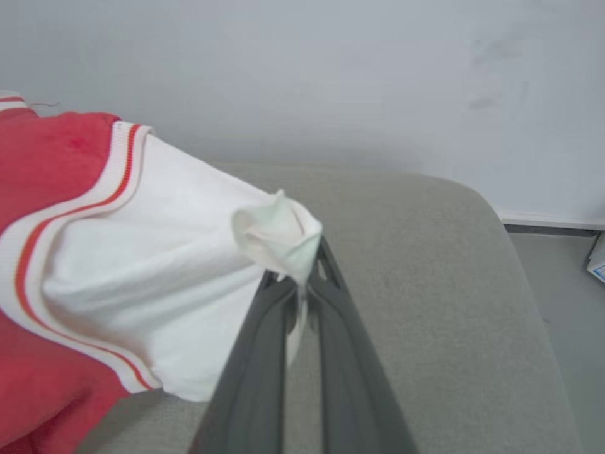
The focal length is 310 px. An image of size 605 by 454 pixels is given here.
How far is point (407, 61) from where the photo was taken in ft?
1.39

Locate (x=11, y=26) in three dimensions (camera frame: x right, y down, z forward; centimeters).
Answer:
(-38.2, -26.4, 37.1)

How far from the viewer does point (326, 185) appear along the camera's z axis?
383 mm

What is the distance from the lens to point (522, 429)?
26.3cm

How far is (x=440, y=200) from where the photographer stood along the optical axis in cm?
39.7

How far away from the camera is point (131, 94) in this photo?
46.3 centimetres

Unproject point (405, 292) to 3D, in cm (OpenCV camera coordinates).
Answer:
(10.4, 6.6, 31.4)

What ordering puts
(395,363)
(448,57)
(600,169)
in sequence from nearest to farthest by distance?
1. (395,363)
2. (448,57)
3. (600,169)

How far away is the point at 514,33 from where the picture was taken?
387 mm

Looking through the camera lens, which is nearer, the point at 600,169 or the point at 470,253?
the point at 470,253

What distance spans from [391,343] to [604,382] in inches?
23.46

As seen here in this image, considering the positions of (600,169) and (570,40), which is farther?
(600,169)

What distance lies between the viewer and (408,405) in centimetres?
26.0

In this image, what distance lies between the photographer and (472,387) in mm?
274

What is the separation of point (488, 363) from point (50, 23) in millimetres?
642

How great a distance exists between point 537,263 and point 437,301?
596 mm

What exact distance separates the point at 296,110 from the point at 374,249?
0.28 metres

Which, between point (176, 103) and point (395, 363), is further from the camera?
point (176, 103)

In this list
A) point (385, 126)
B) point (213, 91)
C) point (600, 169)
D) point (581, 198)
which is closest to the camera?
point (213, 91)

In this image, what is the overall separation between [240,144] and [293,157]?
101 millimetres

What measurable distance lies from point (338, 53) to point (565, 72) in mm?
334

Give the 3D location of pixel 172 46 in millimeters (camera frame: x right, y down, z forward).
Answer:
(-176, -243, 404)

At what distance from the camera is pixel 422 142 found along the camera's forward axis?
549mm
